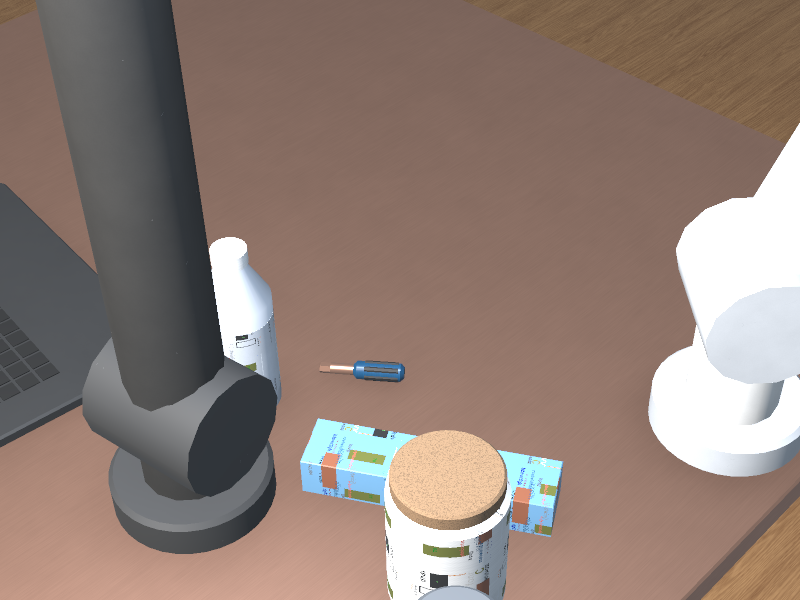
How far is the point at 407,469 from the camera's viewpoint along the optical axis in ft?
2.949

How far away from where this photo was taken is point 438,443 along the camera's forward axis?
917mm

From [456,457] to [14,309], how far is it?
51.2 cm

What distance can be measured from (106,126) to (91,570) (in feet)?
1.272

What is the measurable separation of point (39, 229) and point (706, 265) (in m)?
0.673

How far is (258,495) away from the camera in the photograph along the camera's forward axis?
1.012m

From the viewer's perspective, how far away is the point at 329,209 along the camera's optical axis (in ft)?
4.399

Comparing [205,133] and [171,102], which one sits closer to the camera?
[171,102]

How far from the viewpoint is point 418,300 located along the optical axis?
1.232 metres

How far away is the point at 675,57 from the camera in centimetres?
282.1

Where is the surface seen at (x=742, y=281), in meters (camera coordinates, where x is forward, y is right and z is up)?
(0.954, 0.251, 0.014)

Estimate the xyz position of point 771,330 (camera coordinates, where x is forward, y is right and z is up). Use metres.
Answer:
(0.966, 0.276, -0.023)

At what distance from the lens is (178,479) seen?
0.954 meters

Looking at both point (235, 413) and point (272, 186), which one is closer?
point (235, 413)

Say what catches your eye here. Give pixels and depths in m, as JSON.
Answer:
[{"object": "screwdriver", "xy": [367, 370], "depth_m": 1.139}]

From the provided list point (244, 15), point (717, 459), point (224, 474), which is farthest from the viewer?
point (244, 15)

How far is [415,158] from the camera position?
1.407 meters

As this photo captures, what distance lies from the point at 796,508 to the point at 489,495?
1131 mm
